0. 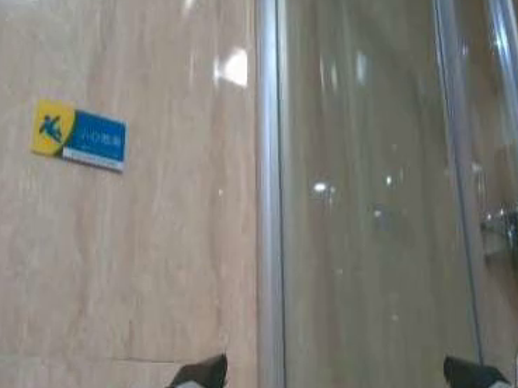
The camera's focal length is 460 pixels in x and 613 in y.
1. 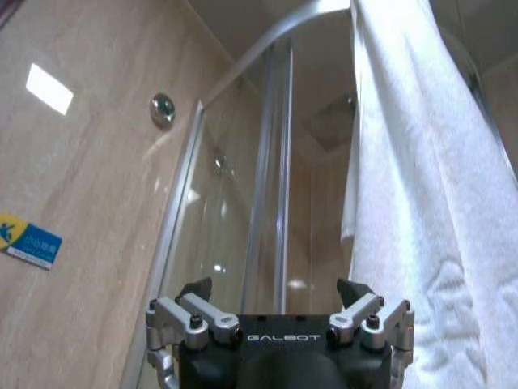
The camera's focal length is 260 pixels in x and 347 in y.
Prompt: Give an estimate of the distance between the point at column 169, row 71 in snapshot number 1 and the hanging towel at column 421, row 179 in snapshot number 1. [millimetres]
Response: 954 millimetres.

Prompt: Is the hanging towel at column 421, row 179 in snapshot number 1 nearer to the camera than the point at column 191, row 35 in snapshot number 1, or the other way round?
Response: The hanging towel at column 421, row 179 in snapshot number 1.

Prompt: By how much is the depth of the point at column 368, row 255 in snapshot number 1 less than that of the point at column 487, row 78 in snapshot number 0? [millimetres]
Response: 120 millimetres.

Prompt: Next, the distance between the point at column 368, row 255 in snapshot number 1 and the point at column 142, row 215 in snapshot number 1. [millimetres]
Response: 702 millimetres.

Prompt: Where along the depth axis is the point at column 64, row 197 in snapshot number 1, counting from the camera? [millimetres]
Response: 681 millimetres.

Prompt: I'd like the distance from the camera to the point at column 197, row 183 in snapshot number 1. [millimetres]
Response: 929 millimetres.

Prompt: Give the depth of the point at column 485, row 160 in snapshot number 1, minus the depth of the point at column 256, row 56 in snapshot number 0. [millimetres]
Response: -544 millimetres.

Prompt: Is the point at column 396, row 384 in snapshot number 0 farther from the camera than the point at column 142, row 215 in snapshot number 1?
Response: No.

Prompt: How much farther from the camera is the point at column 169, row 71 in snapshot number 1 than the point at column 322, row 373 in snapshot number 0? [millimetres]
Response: 367 millimetres.

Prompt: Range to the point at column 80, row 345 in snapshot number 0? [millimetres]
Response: 639 millimetres.

